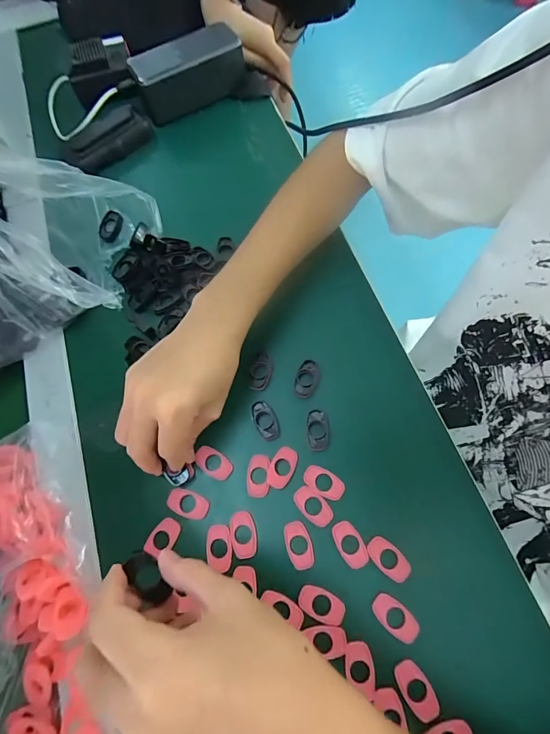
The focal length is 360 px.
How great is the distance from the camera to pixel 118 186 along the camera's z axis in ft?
1.195

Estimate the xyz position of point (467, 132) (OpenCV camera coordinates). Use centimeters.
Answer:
(12.9, -15.7, 24.5)

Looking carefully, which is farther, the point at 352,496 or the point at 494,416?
the point at 352,496

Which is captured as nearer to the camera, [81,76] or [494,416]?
[494,416]

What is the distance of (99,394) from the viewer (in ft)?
1.092

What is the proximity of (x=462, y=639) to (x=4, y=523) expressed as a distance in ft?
1.167

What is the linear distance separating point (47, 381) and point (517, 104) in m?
0.408

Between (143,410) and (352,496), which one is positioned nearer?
(143,410)

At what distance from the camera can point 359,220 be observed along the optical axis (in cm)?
38.6

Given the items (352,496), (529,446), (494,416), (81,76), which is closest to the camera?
(529,446)

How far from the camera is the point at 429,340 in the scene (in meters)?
0.366

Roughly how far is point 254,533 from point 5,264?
0.305m

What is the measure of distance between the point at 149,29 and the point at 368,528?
2.943ft

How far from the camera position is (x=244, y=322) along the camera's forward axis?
0.280 metres

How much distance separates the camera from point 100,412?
0.325 m

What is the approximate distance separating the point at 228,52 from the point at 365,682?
628 millimetres

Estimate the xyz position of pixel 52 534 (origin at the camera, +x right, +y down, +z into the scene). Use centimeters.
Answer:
(-16.8, 12.6, 27.5)

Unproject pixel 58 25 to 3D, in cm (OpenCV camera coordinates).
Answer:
(-29.7, -46.7, 49.9)

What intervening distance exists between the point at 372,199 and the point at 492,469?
275 mm

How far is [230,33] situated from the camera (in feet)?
1.430

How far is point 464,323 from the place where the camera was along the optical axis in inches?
12.59

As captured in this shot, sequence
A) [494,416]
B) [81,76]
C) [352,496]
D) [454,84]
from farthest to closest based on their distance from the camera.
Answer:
[81,76], [352,496], [494,416], [454,84]

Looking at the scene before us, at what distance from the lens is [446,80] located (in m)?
0.248
